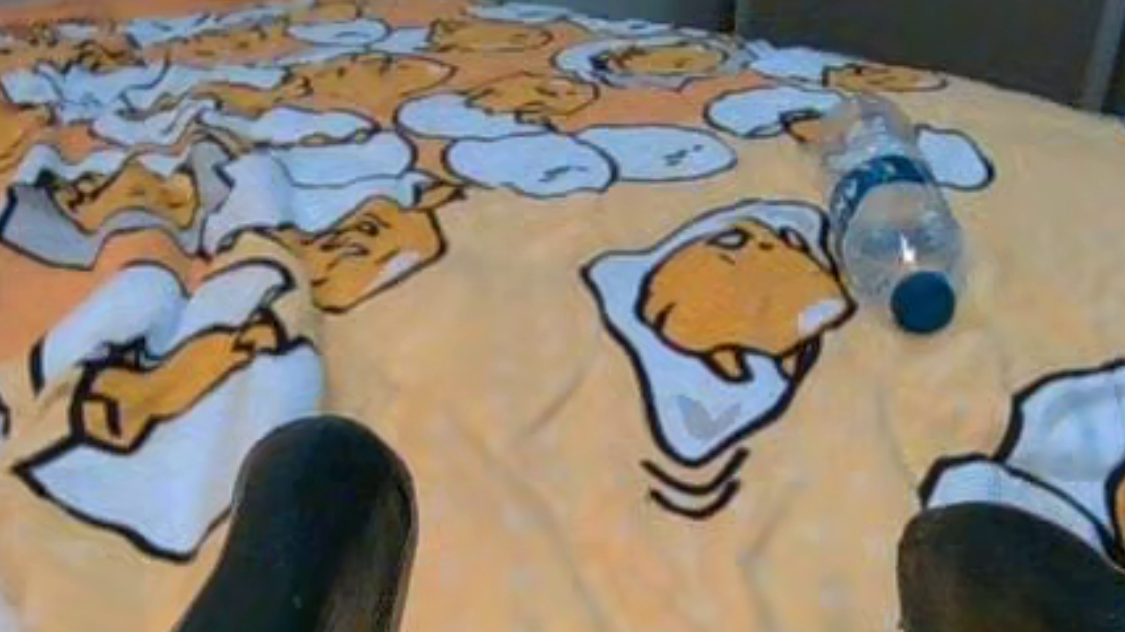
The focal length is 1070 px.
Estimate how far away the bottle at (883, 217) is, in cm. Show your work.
Actual size ~ 6.4 cm
Edge pixels: (828, 244), (940, 191)
Size in the image = sqrt((940 - 828)**2 + (244 - 191)**2) = 124 px
Depth = focal length * actual size / size in the image = 1070 * 6.4 / 124 = 55.2 cm
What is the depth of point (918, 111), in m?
0.823
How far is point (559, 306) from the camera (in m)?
0.527
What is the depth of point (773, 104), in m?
0.840
